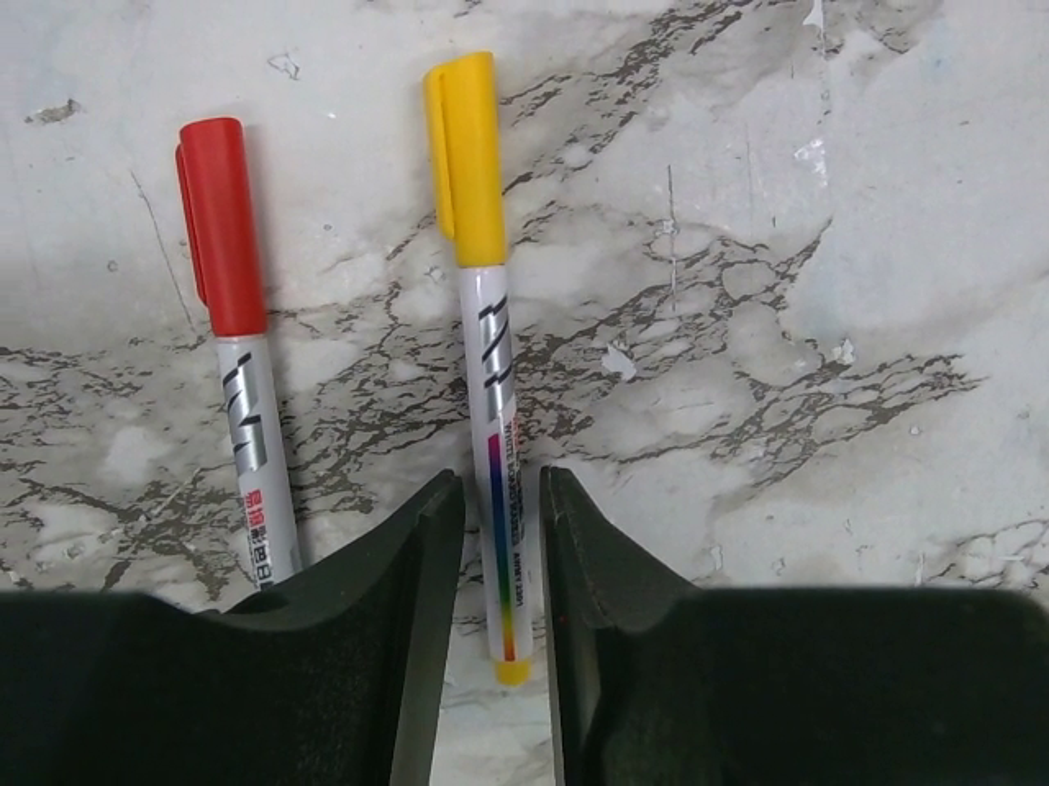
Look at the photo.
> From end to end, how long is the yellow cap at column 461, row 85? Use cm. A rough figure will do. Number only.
4
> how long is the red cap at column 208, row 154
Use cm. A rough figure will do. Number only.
4
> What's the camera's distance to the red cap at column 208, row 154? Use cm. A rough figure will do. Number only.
12
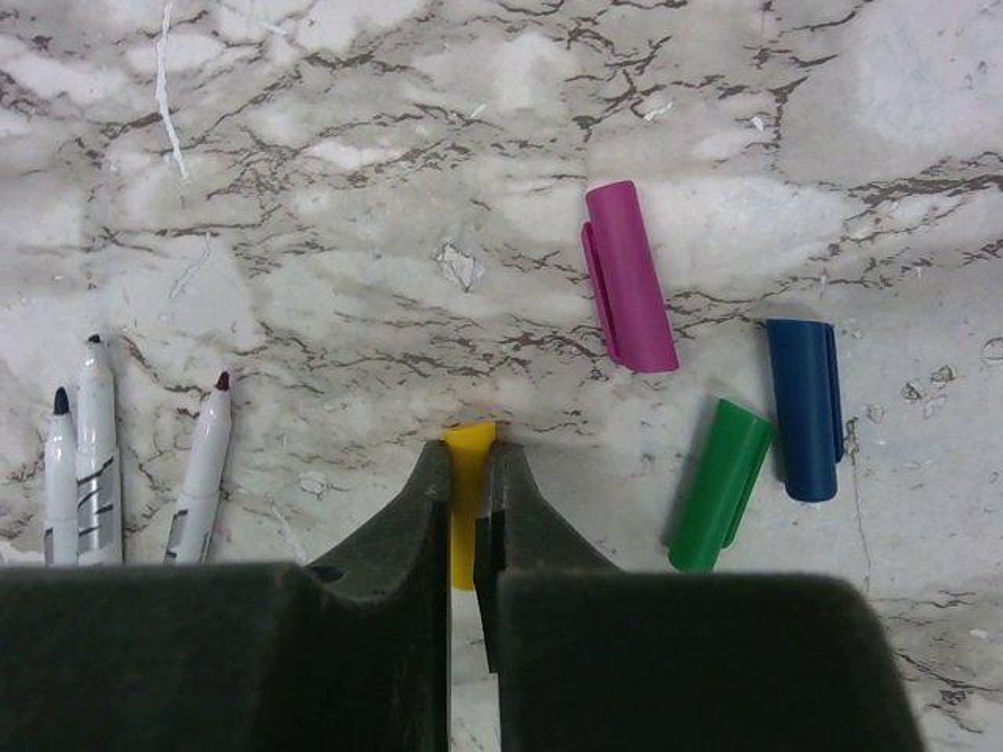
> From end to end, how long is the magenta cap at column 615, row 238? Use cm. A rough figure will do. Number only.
4
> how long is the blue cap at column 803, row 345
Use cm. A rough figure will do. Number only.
4
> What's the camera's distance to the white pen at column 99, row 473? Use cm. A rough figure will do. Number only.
16
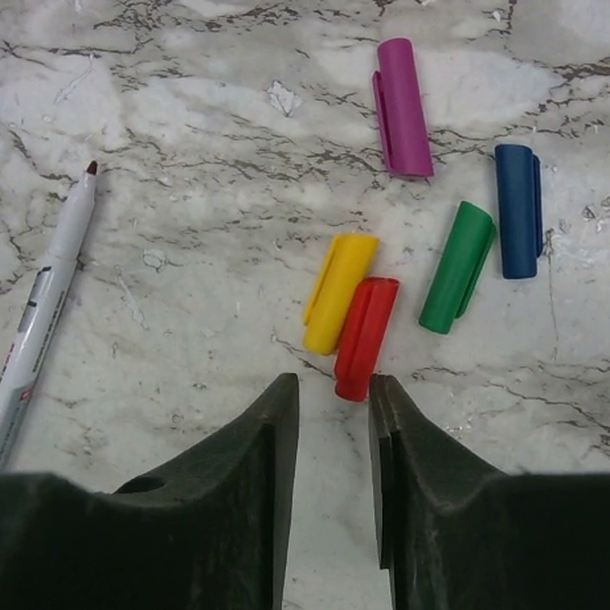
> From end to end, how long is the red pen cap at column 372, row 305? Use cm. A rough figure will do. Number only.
4
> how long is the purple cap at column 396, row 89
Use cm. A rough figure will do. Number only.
4
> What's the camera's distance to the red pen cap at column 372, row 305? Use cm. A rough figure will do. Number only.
17
